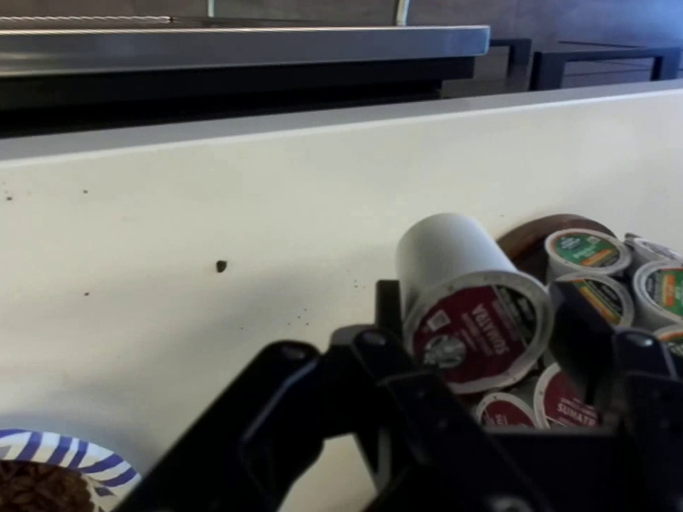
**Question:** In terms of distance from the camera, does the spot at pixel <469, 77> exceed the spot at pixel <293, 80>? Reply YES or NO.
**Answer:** YES.

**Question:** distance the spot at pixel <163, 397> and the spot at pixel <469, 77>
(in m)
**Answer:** Best guess: 0.27 meters.

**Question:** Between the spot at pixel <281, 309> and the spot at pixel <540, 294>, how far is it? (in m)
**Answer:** I get 0.16 meters.

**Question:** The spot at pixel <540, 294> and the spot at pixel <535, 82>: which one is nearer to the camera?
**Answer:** It's the spot at pixel <540, 294>.

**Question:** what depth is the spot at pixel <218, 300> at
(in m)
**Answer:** It's about 0.26 meters away.

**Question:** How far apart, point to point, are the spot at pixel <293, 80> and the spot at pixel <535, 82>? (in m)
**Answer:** That's roughly 0.27 meters.

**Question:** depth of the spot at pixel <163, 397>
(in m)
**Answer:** It's about 0.27 meters away.

